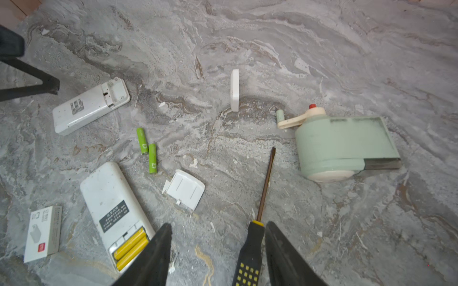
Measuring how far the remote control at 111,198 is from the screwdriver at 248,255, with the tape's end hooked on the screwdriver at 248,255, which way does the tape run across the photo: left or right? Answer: left
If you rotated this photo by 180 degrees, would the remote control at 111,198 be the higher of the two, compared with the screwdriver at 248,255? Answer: no
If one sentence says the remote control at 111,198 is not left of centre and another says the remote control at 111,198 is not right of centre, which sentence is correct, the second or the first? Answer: the second
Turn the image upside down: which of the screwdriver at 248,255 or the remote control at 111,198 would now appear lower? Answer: the remote control
